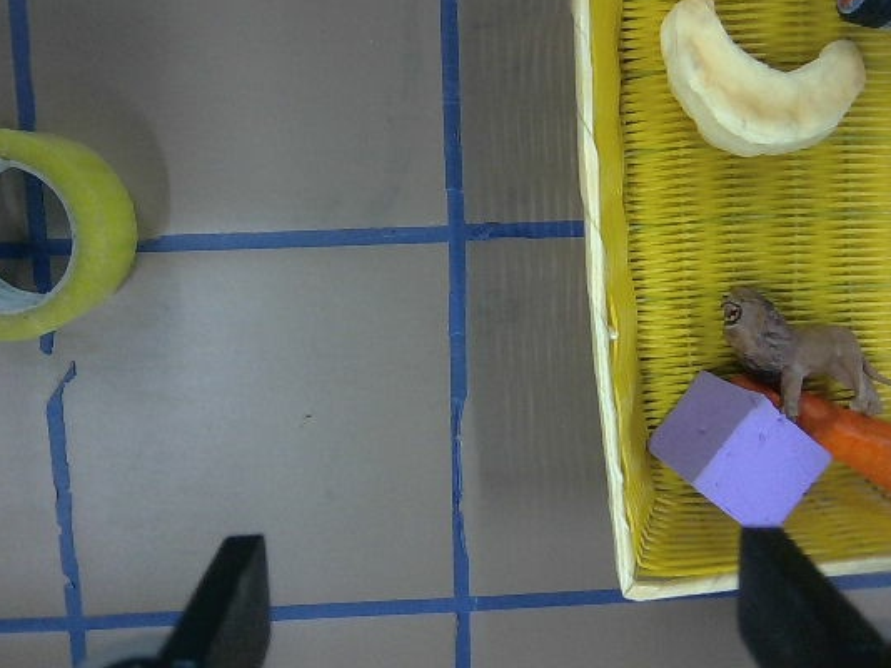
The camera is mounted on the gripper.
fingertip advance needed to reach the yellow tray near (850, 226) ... 307 mm
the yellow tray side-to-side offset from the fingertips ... right 227 mm
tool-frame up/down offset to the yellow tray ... up 52 mm
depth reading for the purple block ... 407 mm
